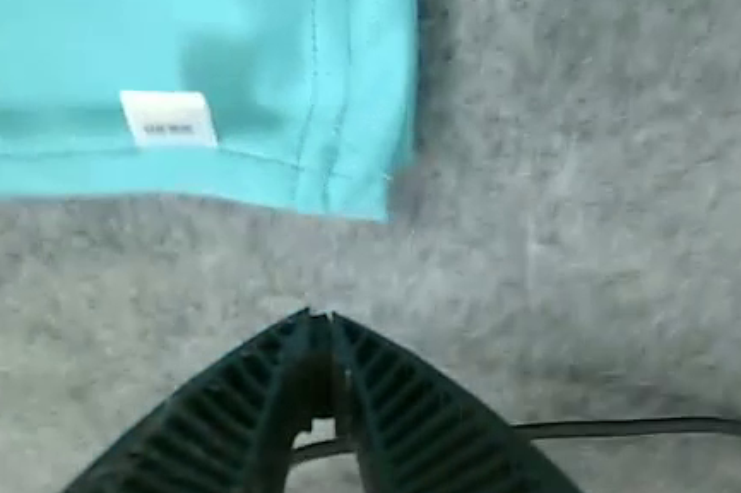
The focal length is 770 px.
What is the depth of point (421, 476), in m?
0.094
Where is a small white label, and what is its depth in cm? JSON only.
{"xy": [166, 118], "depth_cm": 15.3}
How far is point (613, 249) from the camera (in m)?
0.172
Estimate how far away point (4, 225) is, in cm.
17.8
